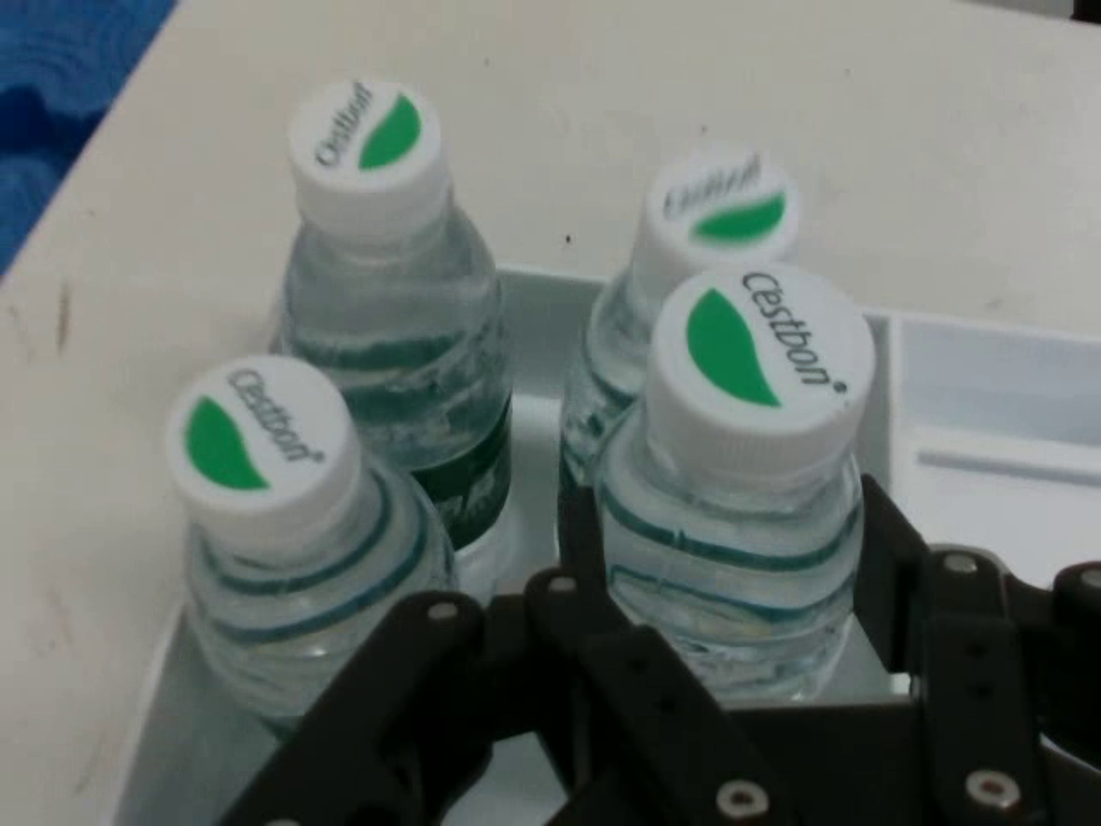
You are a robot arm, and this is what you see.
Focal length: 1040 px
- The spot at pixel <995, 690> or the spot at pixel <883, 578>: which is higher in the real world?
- the spot at pixel <995, 690>
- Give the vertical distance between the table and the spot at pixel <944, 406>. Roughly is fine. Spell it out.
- thirty-nine millimetres
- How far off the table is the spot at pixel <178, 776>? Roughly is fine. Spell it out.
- forty-five millimetres
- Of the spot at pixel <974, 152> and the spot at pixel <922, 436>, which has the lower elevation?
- the spot at pixel <974, 152>
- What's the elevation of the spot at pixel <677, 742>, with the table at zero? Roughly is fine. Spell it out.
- two hundred forty-three millimetres
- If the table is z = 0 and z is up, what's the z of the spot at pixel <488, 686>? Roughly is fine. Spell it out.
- two hundred eight millimetres
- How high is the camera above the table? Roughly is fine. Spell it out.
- three hundred forty-seven millimetres
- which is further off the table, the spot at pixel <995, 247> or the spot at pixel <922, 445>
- the spot at pixel <922, 445>
